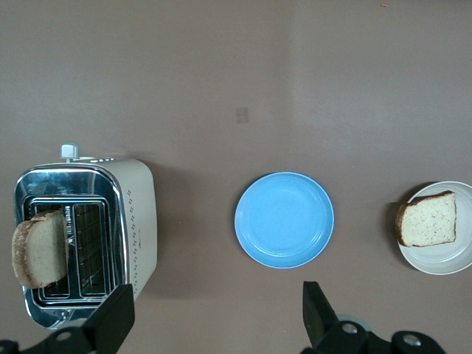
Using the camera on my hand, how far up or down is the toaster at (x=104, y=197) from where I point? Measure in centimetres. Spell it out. Up: two centimetres
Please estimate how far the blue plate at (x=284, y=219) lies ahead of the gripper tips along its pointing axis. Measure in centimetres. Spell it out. Forty-two centimetres
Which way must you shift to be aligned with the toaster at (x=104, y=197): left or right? Left
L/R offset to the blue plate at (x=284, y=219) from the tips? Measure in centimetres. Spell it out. Right: ten centimetres
